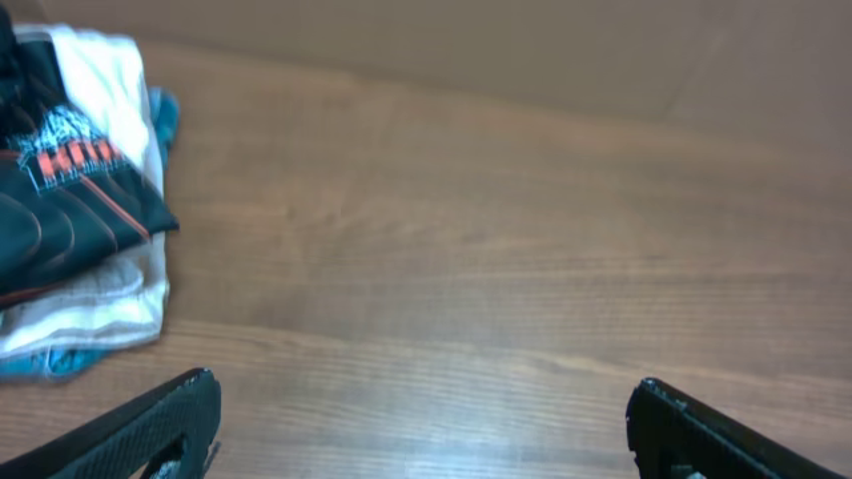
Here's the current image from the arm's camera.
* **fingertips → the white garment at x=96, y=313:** 10.4 inches
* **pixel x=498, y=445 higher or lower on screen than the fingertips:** lower
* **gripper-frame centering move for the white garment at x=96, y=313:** 8.0 inches left, 3.3 inches down
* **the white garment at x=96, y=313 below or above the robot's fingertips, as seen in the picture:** above
